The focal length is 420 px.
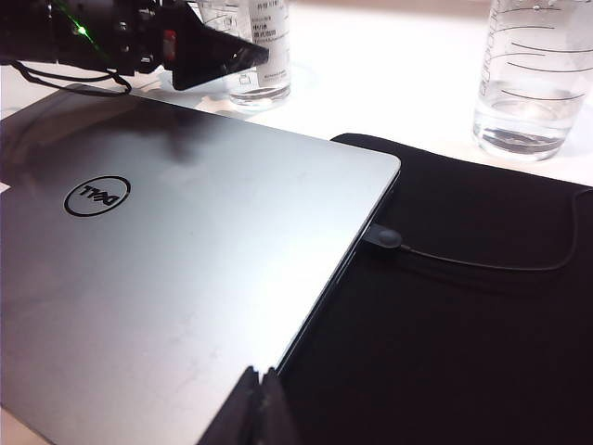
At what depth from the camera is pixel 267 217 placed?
24.4cm

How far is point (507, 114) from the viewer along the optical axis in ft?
0.955

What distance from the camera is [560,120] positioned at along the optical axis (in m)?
0.283

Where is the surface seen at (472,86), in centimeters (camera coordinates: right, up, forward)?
(16.5, 12.7, 39.3)

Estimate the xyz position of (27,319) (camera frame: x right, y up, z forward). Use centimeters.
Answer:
(-12.8, -4.6, 20.4)

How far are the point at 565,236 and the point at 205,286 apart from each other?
0.203 metres

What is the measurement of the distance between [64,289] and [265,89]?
0.245 m

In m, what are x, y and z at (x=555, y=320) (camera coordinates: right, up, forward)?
(0.125, -0.047, 0.203)

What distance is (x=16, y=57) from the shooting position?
0.303 m

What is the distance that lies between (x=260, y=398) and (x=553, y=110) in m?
0.280

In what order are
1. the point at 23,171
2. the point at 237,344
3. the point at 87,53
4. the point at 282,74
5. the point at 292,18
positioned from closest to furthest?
1. the point at 237,344
2. the point at 23,171
3. the point at 87,53
4. the point at 282,74
5. the point at 292,18

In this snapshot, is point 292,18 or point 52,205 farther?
point 292,18

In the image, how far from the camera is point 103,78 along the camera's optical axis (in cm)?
43.7

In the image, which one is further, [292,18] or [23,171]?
[292,18]

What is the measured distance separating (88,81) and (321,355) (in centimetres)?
38.2

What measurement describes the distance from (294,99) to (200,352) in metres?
0.277

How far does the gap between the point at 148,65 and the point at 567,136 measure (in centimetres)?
31.7

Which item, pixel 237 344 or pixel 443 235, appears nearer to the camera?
pixel 237 344

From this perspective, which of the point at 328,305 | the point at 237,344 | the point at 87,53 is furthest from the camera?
the point at 87,53

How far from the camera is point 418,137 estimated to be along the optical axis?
13.28 inches

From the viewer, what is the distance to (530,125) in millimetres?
288

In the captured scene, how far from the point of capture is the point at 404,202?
10.66 inches

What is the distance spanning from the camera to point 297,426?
17.5 cm
